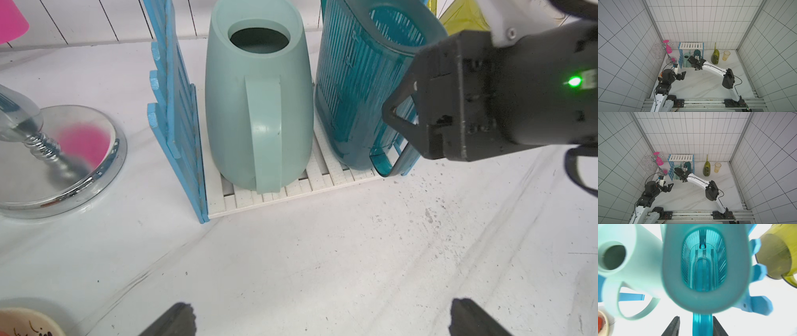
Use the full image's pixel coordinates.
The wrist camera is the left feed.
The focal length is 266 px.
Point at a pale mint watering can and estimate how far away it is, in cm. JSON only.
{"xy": [257, 86], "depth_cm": 21.2}
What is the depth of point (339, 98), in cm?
30.0
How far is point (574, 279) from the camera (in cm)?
35.1
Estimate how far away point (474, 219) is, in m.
0.374
